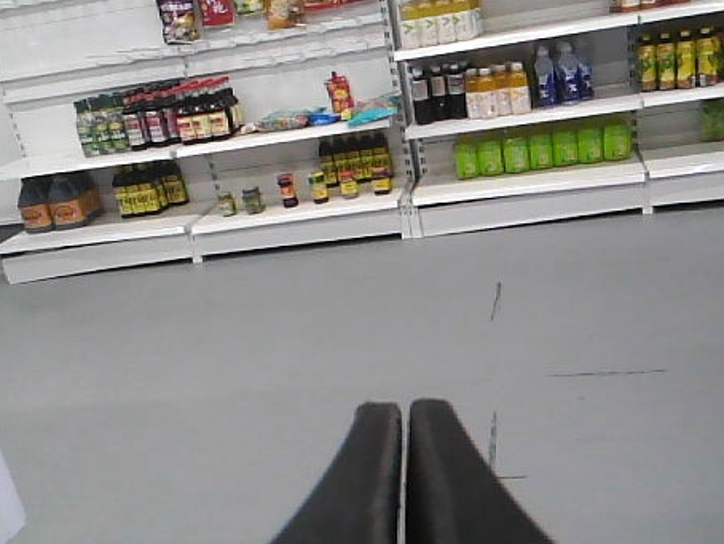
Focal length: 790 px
**Looking at this photo, would you say pixel (619, 150) is nearer to the camera than pixel (691, 307)? True or false?**
False

**Depth reading at pixel (573, 145) (feet)?**
Around 10.0 ft

**I need to know: is pixel (351, 327) over 10 ft from the camera? True or false?**
False

**How far back from the lens is pixel (718, 64) (feet)?**
Around 9.0 ft

**Distance of pixel (710, 284) from the lens (feet)?**
Around 7.5 ft

**pixel (270, 396) further than 4 ft from cam
True or false?**
True

**If you stretched a string from pixel (718, 64) straight to pixel (351, 327), how long would it be (feet)?**
Around 5.3 ft

